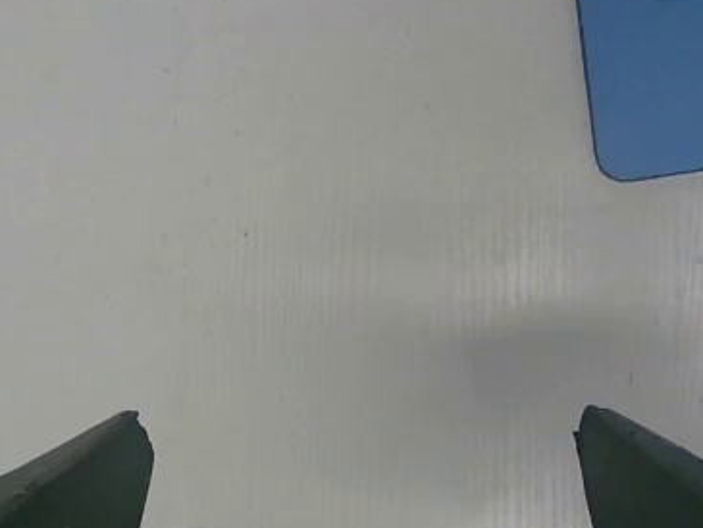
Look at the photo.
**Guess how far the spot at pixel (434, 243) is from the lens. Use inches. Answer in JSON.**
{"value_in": 12.7}

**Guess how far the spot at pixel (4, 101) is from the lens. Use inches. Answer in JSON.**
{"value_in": 15.6}

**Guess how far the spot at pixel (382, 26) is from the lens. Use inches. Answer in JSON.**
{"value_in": 13.1}

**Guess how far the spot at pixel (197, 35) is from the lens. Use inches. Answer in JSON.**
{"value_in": 14.2}

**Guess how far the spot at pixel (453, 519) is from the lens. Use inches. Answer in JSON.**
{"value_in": 12.5}

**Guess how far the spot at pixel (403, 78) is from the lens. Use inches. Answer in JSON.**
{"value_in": 13.0}

